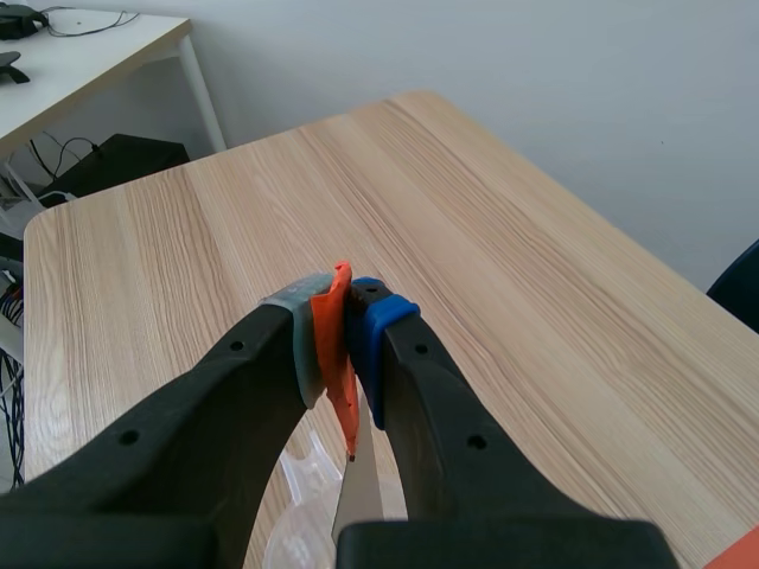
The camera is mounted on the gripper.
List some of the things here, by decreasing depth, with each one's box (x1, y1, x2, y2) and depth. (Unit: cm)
- black electronic device: [40, 134, 189, 207], 110.5 cm
- black electronic device: [0, 232, 24, 267], 88.3 cm
- white desk: [0, 9, 227, 156], 84.8 cm
- orange object: [311, 262, 359, 456], 11.1 cm

